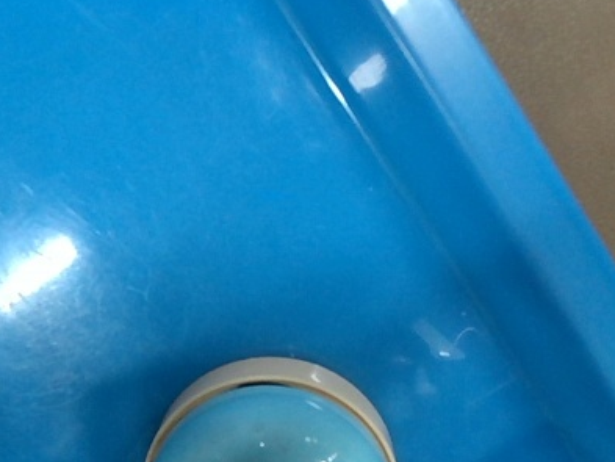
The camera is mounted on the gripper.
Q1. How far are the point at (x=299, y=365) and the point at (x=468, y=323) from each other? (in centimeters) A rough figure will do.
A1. 4

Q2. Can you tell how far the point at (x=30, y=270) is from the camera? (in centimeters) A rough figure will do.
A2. 15

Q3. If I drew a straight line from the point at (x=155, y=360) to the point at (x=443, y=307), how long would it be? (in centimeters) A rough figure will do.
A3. 7

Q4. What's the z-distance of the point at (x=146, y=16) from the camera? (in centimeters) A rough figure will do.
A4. 14

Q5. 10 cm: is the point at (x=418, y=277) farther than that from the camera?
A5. Yep.

